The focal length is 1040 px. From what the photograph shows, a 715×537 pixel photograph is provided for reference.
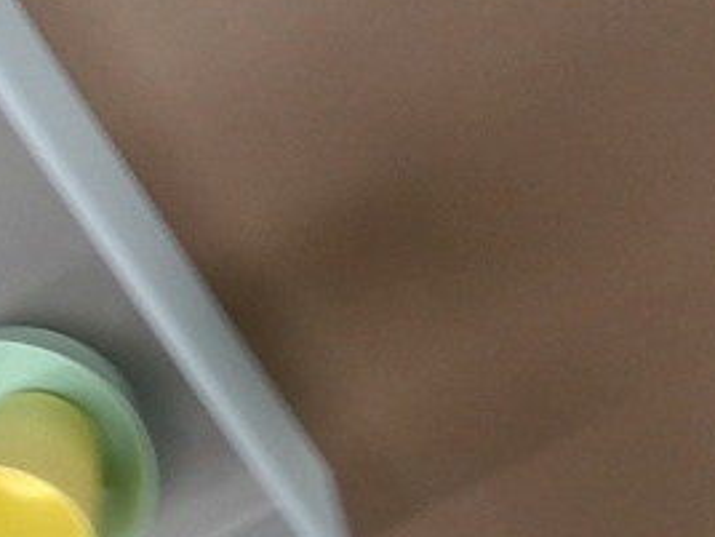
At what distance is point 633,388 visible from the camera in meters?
0.476

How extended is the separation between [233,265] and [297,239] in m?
0.030

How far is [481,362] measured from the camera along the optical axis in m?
0.466

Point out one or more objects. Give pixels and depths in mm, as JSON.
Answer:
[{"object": "bin", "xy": [142, 289], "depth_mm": 335}]

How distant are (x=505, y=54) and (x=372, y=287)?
11.2 cm

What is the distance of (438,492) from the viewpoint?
487 mm

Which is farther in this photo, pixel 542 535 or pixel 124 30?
pixel 542 535

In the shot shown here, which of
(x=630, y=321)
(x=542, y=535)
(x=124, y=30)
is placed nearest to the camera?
(x=124, y=30)

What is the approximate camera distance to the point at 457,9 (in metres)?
0.414

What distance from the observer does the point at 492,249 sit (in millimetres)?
449

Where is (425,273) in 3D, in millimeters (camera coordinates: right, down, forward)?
(29, 3, 450)

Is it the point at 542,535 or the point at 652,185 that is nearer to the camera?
the point at 652,185

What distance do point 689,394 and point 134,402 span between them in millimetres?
253

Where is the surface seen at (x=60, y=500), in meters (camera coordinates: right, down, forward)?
(-0.109, 0.085, 0.371)

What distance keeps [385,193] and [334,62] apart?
0.191ft

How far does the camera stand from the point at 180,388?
1.509ft

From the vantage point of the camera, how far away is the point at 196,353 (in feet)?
1.133

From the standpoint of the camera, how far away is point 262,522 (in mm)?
486
